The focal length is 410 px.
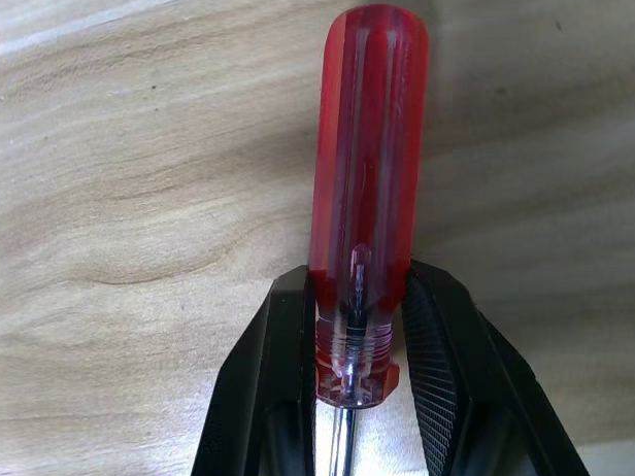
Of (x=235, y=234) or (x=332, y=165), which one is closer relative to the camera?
(x=332, y=165)

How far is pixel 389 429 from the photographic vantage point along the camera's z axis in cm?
11.2

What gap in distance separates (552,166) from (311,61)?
6.8cm

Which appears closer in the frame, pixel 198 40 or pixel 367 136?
pixel 367 136

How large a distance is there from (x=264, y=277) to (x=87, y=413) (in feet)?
0.240

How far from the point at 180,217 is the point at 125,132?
3.0 cm

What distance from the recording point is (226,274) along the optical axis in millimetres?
116

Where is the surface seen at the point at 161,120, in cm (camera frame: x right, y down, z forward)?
(-4.5, -3.4, 11.6)

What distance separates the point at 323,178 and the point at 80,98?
0.084 m

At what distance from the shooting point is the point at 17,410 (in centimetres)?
12.9

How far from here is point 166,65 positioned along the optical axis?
0.115m

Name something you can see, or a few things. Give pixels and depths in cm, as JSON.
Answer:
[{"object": "red-handled screwdriver", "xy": [365, 213], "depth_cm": 8.5}]

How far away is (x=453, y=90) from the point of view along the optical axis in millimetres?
103

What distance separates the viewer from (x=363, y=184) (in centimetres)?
8.4

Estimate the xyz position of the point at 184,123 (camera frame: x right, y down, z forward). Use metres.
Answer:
(-0.038, -0.033, 0.115)

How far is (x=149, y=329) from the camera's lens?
0.395 feet

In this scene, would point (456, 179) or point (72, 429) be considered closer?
point (456, 179)

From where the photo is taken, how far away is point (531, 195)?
0.103 meters
